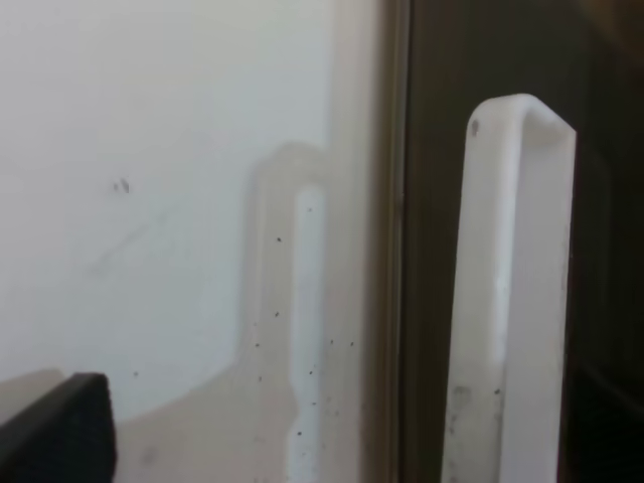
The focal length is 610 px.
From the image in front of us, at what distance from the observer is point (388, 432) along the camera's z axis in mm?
189

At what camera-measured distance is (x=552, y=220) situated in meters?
0.146

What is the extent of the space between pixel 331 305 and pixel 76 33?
0.093 meters

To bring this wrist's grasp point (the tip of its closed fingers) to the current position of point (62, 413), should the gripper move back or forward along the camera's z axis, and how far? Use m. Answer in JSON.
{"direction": "back", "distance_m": 0.021}

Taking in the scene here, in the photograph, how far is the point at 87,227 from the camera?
12.7 cm

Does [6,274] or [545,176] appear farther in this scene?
[545,176]

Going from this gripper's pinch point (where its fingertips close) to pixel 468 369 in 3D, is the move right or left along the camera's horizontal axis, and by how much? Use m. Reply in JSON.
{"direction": "right", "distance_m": 0.025}

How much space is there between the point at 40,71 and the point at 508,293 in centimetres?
10.1

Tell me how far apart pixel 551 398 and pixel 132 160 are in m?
0.109

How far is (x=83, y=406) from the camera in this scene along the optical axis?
105 millimetres

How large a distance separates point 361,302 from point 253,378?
1.73 inches

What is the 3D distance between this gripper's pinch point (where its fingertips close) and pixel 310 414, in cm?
5.0

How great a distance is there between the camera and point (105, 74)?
0.131m

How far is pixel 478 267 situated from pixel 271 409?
0.226 feet

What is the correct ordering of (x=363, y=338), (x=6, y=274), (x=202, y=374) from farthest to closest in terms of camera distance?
(x=363, y=338) > (x=202, y=374) > (x=6, y=274)

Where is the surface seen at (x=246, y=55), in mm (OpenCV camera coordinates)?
(-20, -47, 156)

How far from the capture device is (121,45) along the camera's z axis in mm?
133

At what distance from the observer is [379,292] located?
0.189 meters

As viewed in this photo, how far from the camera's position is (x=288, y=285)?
164mm

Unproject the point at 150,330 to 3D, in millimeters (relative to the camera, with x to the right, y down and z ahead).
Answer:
(-38, 19, 136)

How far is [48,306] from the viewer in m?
0.121

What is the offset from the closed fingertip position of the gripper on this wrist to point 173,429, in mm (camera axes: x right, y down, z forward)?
(-36, 12, 19)

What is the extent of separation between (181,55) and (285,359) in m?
0.080

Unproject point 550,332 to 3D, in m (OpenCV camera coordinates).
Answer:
(0.053, 0.021, 0.144)

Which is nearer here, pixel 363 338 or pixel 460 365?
pixel 460 365

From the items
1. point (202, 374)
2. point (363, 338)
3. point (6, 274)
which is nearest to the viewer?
point (6, 274)

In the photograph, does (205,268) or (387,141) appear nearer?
(205,268)
